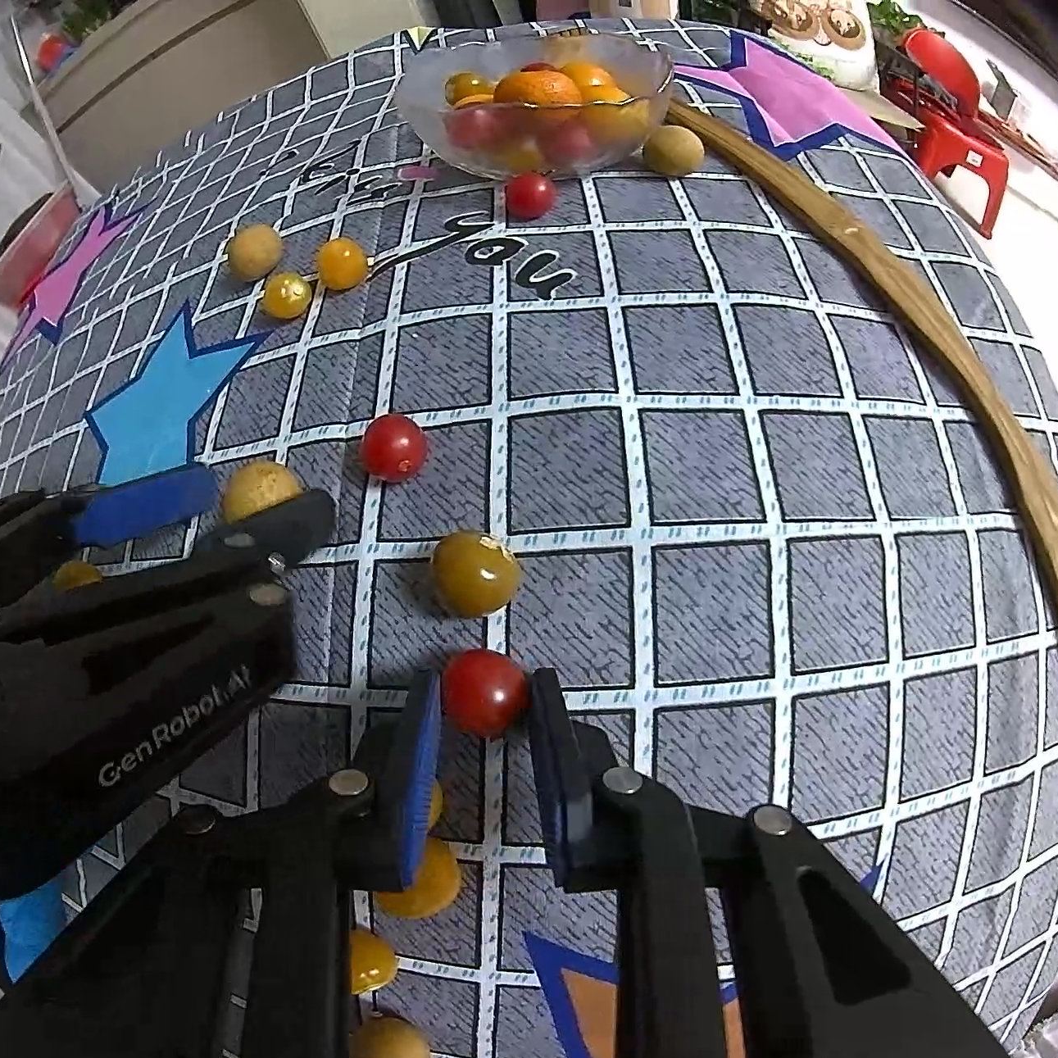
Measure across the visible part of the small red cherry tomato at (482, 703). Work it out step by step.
Real size ≈ 2.2 cm
Edges: (479, 738), (487, 650)
Size in pixels = sqrt((487 - 479)^2 + (738 - 650)^2) = 88 px
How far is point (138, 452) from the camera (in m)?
0.188
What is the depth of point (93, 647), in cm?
6.1
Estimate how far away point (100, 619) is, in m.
0.070
